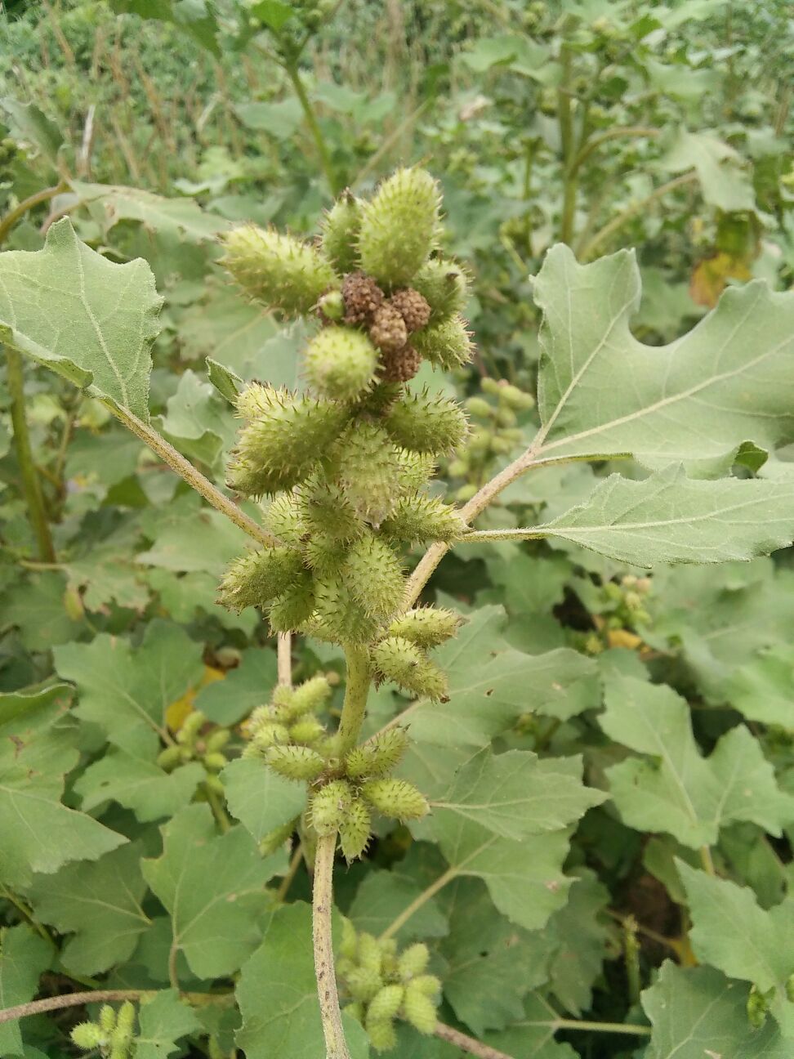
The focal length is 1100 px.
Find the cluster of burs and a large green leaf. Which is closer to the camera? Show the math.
Cluster of burs: pixel (351, 424), depth ≈ 20.6 cm
Large green leaf: pixel (210, 890), depth ≈ 28.7 cm
Compare the depths: 20.6 < 28.7
Closer to the camera: cluster of burs
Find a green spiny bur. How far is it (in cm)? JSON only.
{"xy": [399, 226], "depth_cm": 19.4}
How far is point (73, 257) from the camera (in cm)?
23.0
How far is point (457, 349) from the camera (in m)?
0.211
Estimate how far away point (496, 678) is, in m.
0.281
